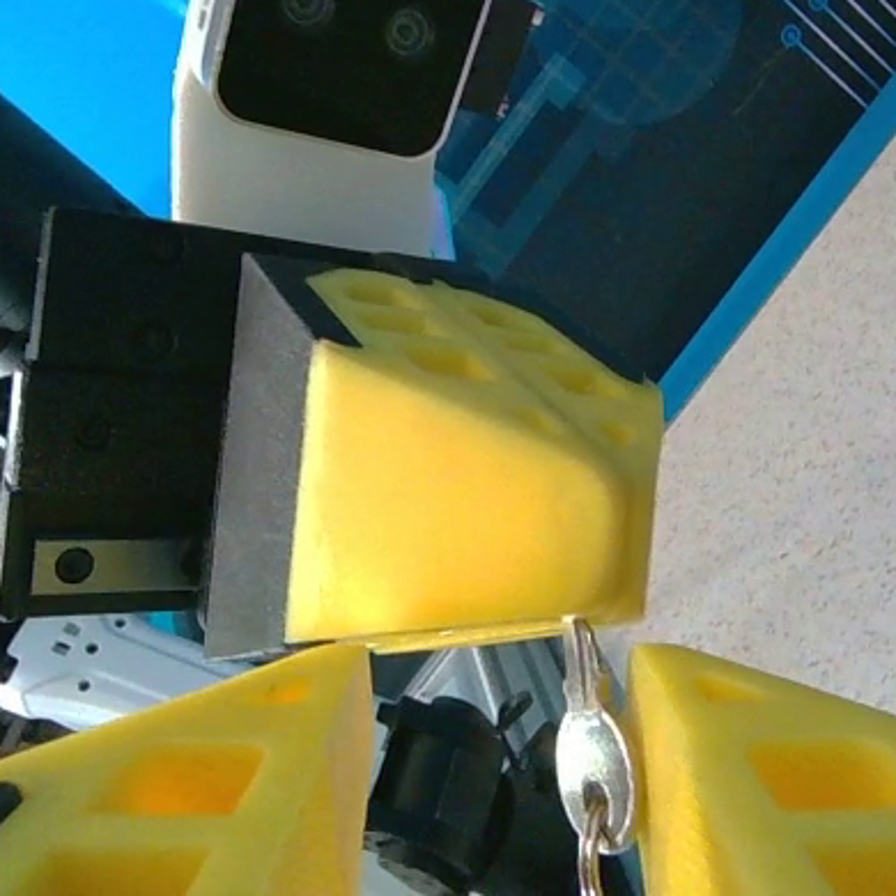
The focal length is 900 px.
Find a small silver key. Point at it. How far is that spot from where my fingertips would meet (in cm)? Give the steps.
Where the fingertips would meet: at (496, 688), depth ≈ 9.3 cm
Small silver key: at (589, 770), depth ≈ 9.1 cm
Ahead = object depth − fingertip depth = 9.1 − 9.3 = -0.2 cm
Right of the fingertips ≈ 0.9 cm
Down from the fingertips ≈ 0.8 cm
Distance = √(ahead² + right² + down²) = √((-0.2)² + 0.9² + 0.8²) = 1.2 cm
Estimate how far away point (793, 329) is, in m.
0.67
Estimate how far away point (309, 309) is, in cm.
11.0
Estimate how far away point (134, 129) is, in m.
0.68
